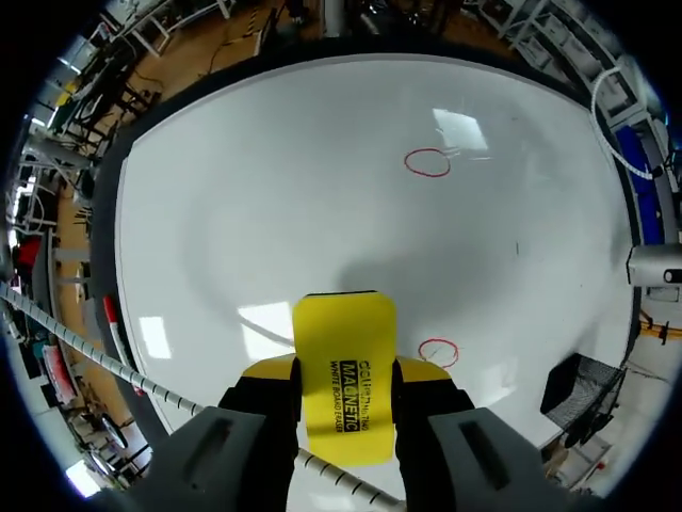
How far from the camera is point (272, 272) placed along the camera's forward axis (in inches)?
6.68

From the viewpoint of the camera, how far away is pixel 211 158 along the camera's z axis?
0.174 m

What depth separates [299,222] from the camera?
0.170 m

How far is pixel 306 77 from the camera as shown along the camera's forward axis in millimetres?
173

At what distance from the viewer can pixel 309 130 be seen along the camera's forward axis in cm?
17.2

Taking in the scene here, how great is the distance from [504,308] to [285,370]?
0.187m

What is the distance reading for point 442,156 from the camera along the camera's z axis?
168 mm

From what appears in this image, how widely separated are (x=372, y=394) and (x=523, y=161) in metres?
0.254

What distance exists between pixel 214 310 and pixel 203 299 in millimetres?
16

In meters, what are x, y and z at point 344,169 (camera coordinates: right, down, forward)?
(-0.002, -0.074, 0.170)

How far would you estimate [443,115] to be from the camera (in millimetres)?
169

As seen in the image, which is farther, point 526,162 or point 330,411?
point 526,162

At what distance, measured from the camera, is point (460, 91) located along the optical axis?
0.553ft

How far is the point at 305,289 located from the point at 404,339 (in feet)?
0.285

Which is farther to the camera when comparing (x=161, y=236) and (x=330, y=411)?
(x=161, y=236)

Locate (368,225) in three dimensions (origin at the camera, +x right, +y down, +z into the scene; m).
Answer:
(0.016, -0.027, 0.169)

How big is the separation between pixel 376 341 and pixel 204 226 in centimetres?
17.6

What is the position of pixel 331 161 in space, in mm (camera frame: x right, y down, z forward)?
(-12, -81, 171)

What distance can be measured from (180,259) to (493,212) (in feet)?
0.960

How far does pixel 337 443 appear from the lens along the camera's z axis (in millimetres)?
87
